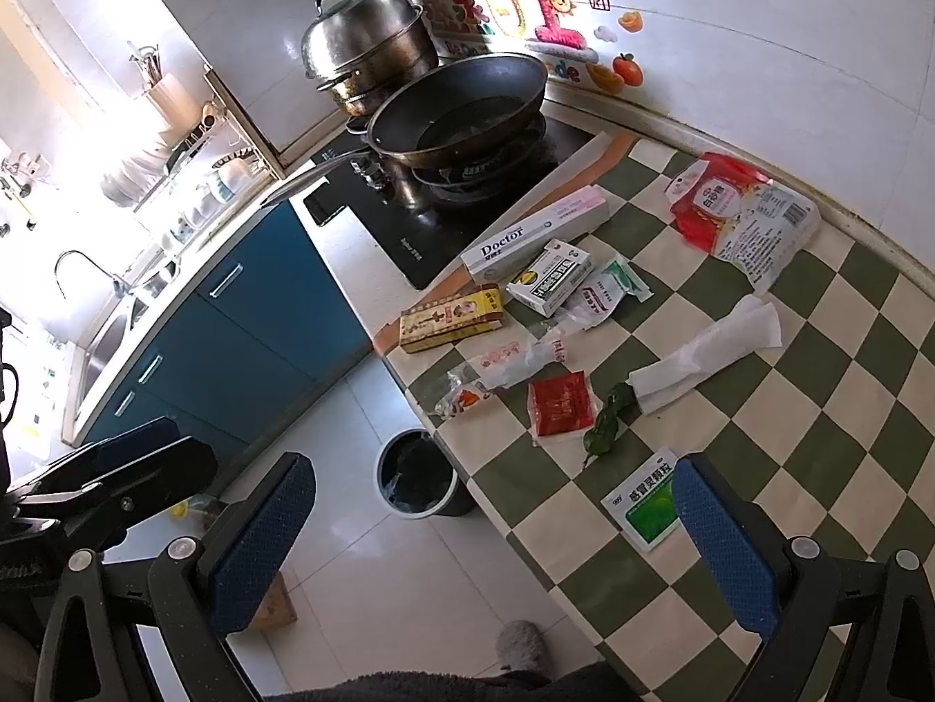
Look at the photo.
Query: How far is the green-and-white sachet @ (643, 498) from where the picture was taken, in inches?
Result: 14.9
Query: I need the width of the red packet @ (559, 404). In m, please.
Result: 0.075
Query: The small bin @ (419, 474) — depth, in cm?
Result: 115.3
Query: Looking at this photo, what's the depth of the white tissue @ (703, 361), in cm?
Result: 41.0
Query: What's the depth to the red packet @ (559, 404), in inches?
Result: 18.0
